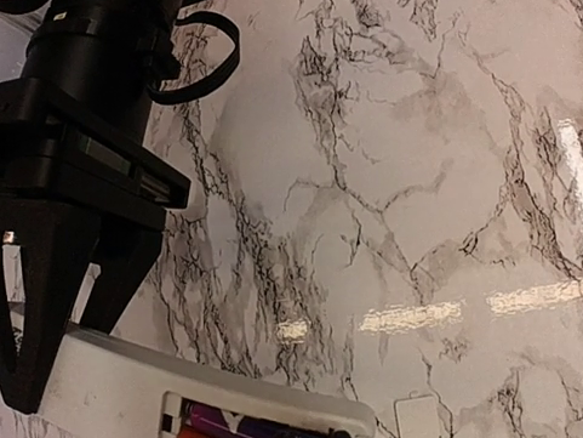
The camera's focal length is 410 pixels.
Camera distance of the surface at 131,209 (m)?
0.133 m.
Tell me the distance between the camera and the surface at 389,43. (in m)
0.274 m.
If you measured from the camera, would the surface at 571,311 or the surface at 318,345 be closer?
The surface at 571,311.
